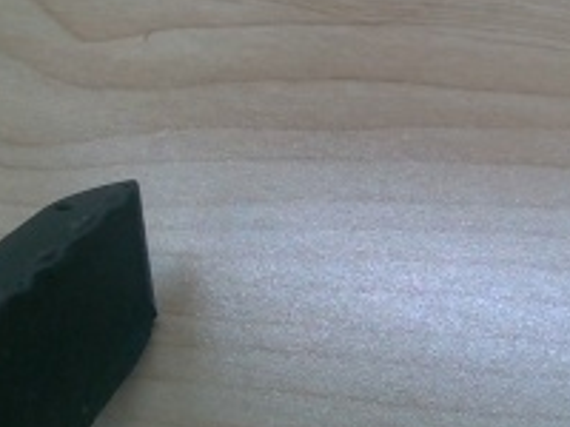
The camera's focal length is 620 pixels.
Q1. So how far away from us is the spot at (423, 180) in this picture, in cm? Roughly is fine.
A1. about 11 cm

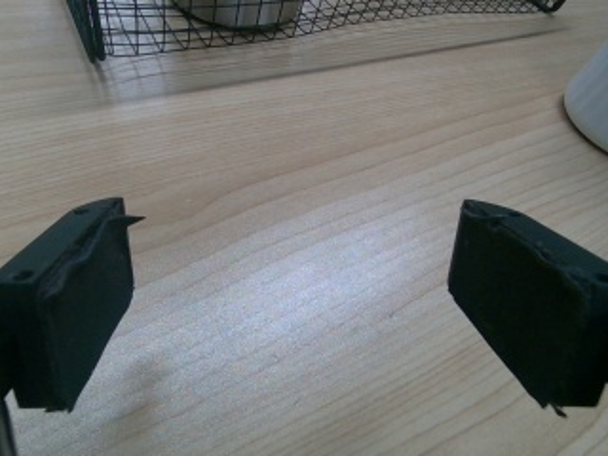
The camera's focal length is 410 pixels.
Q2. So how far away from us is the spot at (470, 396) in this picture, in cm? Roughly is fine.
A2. about 15 cm

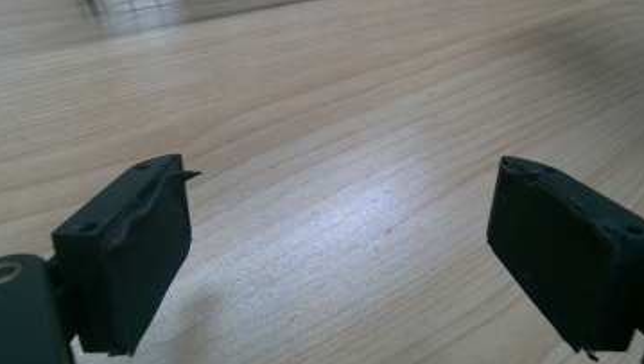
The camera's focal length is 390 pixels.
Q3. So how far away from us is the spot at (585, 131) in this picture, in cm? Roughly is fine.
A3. about 21 cm

